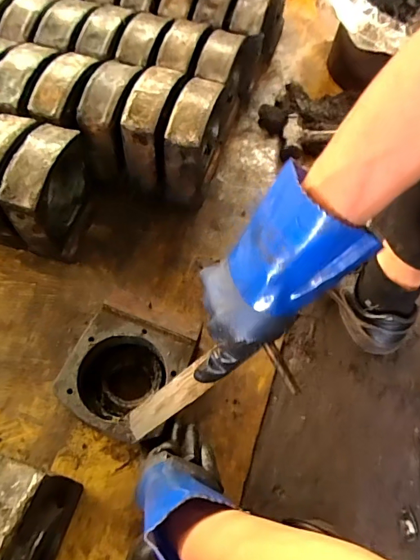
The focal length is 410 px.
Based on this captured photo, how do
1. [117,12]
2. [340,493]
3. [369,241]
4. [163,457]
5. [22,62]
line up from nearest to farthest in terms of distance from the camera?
1. [369,241]
2. [163,457]
3. [340,493]
4. [22,62]
5. [117,12]

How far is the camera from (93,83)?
27.13 inches

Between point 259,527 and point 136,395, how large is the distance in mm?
355

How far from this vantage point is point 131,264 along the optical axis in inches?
29.08

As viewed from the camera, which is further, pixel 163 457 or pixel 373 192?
pixel 163 457

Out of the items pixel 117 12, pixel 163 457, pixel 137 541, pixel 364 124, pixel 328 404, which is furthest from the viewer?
pixel 117 12

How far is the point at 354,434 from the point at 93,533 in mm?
393

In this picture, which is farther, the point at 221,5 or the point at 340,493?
the point at 221,5

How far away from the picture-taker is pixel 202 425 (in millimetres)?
606

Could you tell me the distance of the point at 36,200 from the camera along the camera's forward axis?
58.3cm

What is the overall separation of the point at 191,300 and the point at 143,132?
0.294 meters

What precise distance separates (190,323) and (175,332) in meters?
0.025

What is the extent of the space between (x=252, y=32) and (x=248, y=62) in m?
0.095

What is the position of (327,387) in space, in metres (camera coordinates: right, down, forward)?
(0.186, 0.171, 0.658)

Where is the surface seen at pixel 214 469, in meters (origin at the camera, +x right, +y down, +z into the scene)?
(0.005, 0.241, 0.527)

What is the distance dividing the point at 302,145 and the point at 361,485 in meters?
0.642

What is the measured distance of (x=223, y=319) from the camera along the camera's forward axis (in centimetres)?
39.6

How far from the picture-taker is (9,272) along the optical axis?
721mm

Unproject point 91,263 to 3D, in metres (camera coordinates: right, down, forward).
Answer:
(-0.213, -0.029, 0.737)

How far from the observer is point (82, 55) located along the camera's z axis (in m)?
0.738

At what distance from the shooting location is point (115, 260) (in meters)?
0.743

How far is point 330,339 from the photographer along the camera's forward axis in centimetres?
69.4

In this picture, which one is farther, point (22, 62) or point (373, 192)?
point (22, 62)
